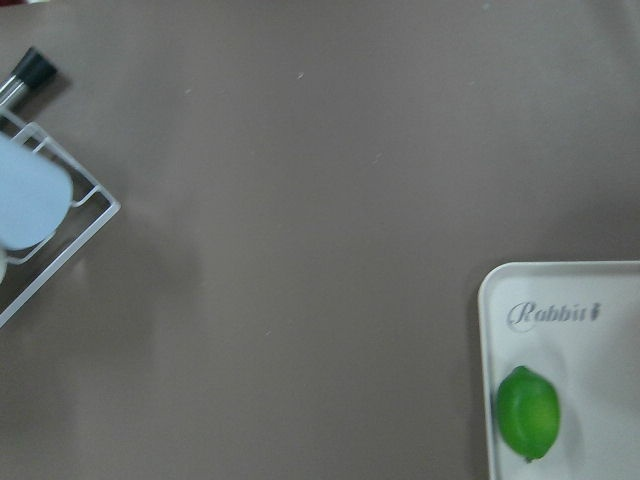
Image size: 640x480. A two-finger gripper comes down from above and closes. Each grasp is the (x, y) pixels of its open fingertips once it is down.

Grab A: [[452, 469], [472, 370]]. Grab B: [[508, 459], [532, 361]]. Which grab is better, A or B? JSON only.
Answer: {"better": "B", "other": "misses"}

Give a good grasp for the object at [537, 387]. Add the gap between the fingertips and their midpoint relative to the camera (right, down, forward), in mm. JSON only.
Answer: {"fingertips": [[509, 459], [531, 362]], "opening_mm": 83, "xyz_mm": [172, 144, 399]}

